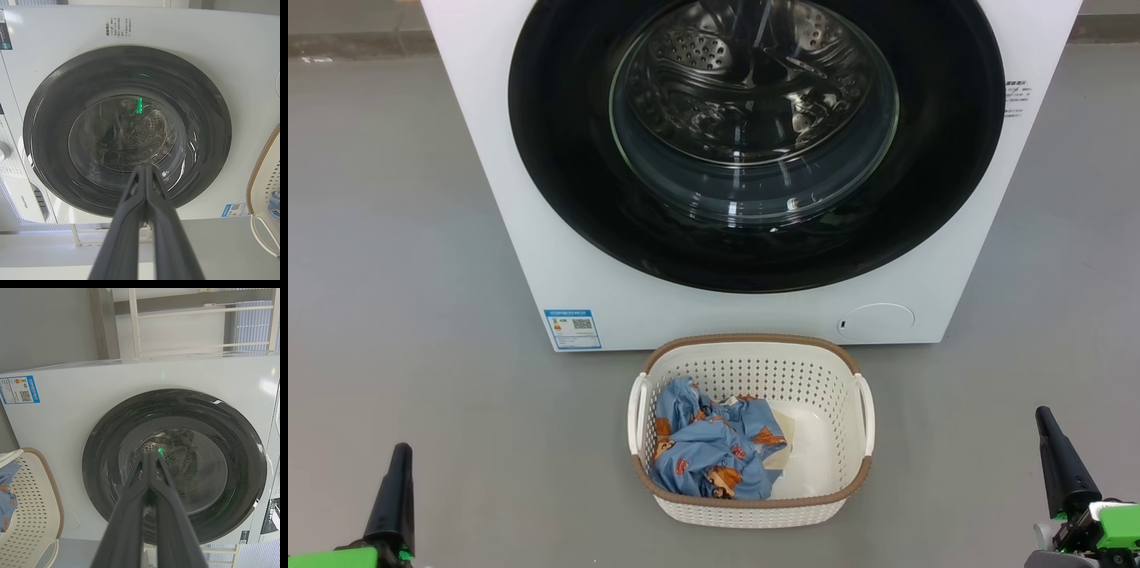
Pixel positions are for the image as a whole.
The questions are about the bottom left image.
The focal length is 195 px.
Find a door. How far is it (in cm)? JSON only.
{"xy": [240, 458], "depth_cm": 45.3}
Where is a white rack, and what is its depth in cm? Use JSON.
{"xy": [207, 312], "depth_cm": 89.1}
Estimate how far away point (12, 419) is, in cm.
49.9
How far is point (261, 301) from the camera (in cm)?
87.2
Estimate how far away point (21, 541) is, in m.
0.482
